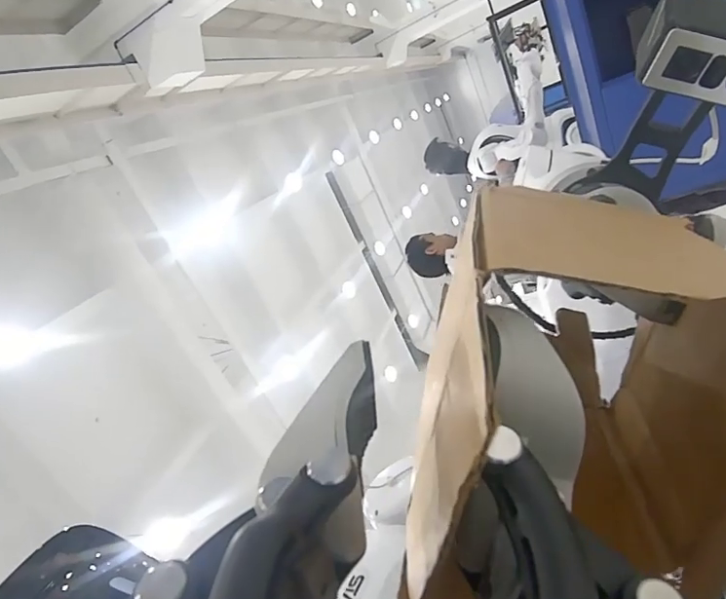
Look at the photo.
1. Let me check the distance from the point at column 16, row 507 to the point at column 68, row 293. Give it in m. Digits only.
1.589
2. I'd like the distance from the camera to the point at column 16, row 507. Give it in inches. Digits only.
117.4
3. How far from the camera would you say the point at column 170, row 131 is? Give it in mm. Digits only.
4785
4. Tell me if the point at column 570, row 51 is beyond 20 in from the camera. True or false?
true
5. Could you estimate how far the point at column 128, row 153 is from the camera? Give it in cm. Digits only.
434.9
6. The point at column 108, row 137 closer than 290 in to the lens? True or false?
true
